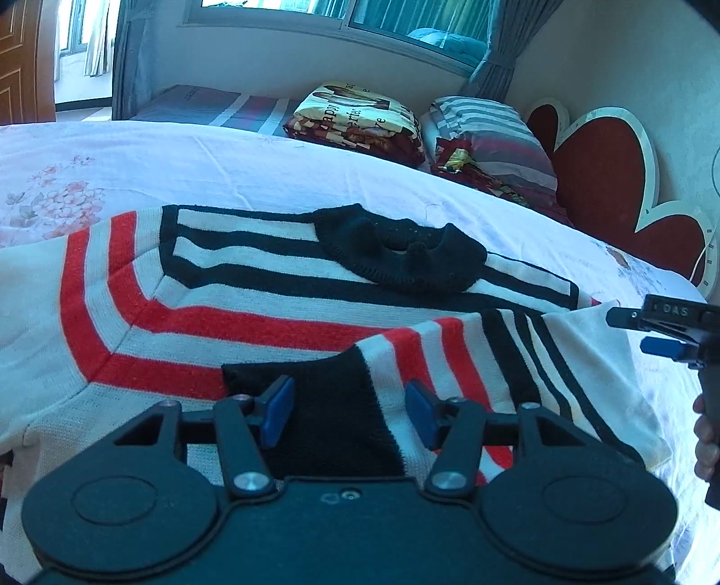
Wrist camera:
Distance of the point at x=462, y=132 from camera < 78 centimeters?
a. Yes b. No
b.
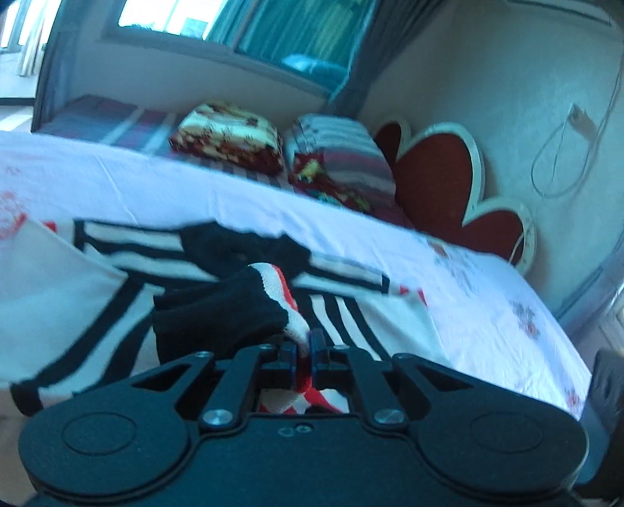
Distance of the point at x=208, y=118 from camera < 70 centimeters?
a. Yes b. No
b.
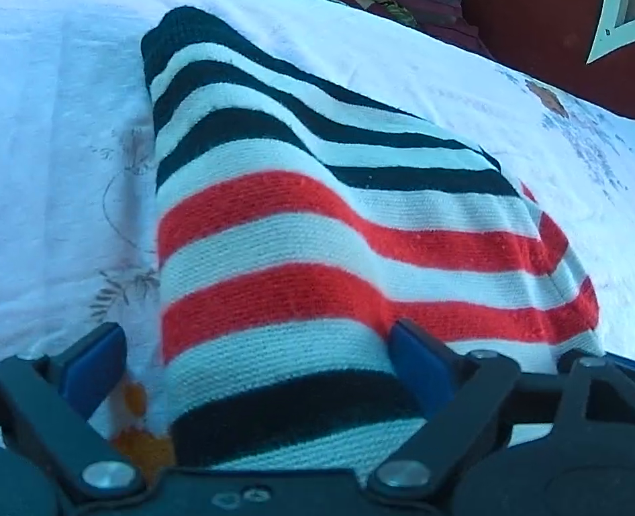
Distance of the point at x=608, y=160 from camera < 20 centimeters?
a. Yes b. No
b.
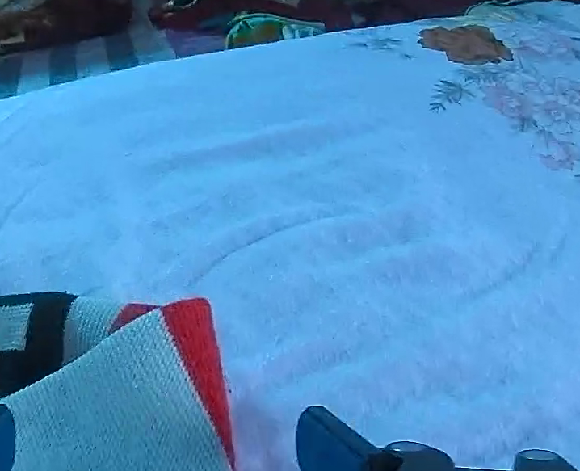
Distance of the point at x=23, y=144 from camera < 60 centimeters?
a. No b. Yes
b.
